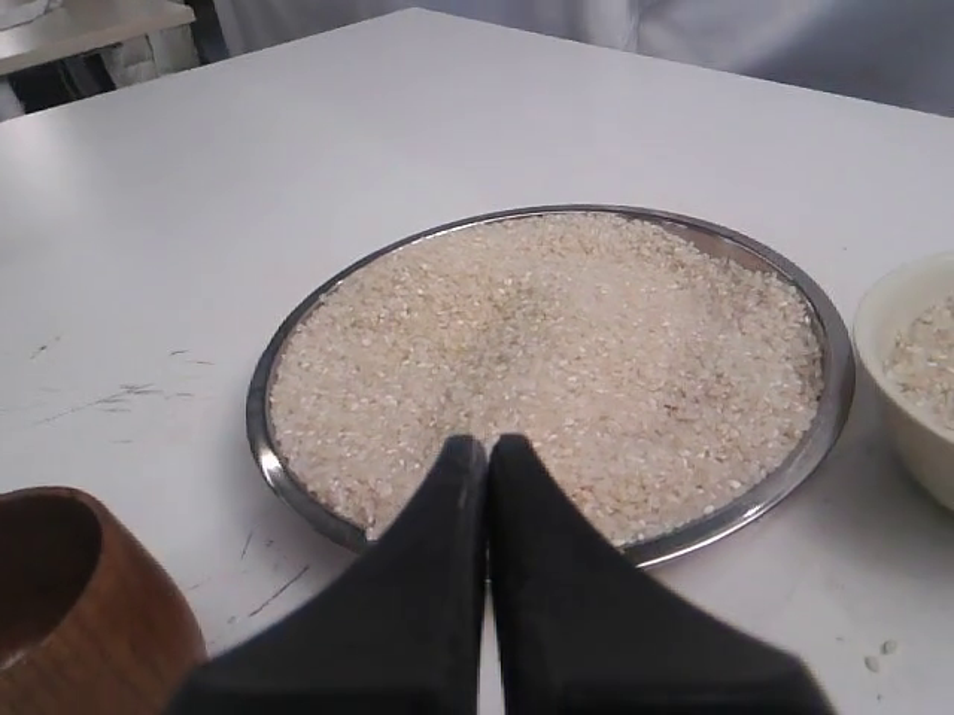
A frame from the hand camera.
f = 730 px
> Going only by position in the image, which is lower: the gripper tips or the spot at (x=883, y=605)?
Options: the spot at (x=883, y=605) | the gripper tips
the spot at (x=883, y=605)
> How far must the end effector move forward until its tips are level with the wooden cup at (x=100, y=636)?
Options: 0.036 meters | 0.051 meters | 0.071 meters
0.036 meters
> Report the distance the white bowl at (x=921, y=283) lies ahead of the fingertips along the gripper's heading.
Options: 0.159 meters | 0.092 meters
0.159 meters
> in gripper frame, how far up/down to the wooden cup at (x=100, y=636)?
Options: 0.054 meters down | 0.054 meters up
0.054 meters down
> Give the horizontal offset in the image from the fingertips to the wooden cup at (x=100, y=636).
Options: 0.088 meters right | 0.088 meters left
0.088 meters left
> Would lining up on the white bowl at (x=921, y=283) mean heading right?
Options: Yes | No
Yes
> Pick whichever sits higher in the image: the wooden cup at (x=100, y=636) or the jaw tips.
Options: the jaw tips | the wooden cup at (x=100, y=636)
the jaw tips
